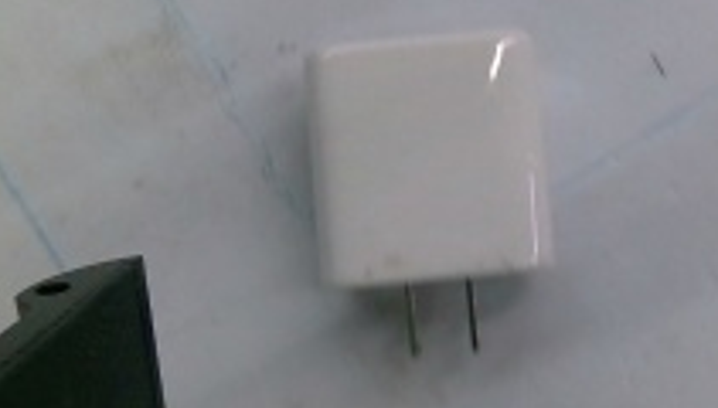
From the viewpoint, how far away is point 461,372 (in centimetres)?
16.4

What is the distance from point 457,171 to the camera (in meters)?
0.15

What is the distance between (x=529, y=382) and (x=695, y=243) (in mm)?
50

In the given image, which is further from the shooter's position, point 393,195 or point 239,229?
point 239,229

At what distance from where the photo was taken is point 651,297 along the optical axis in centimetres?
16.2

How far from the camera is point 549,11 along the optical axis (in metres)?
0.17

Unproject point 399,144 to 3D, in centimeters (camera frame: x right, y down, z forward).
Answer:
(0.9, -1.2, 15.2)

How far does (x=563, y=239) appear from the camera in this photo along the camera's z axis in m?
0.17

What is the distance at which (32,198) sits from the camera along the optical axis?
0.18 metres

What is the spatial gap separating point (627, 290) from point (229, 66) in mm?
106

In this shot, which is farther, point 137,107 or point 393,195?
point 137,107

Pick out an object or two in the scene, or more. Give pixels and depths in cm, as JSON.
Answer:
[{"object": "small white plug adapter", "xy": [433, 161], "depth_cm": 15.0}]

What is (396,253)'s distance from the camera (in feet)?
0.49

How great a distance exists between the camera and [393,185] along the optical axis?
0.493 ft

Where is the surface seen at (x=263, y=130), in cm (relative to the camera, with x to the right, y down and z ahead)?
(-2.1, -1.6, 17.6)

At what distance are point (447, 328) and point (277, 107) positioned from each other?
64mm
